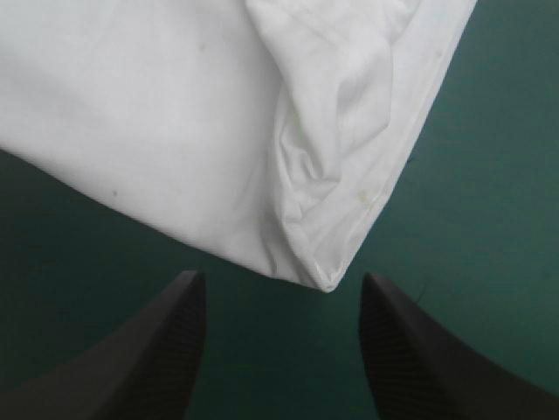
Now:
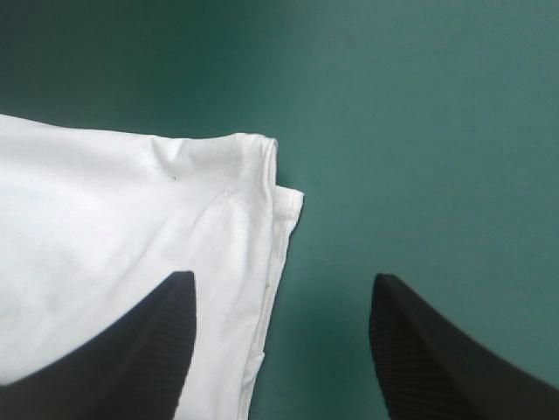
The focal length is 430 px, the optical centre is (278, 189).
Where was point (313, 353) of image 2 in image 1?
out of view
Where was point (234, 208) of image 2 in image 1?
out of view
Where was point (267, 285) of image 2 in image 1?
out of view
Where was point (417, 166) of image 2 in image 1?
out of view
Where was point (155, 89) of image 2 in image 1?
out of view
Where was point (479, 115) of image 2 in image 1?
out of view
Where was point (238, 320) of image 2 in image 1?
out of view
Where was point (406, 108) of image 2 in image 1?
out of view
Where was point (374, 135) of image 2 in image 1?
out of view
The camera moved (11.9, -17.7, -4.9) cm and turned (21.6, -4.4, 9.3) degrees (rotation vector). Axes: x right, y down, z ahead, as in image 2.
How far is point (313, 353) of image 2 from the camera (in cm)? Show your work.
Match in image 1: out of view, so can't triangulate
Estimated depth ≈ 27.0 cm
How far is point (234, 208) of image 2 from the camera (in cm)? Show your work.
Match in image 1: out of view, so can't triangulate
Estimated depth ≈ 29.3 cm
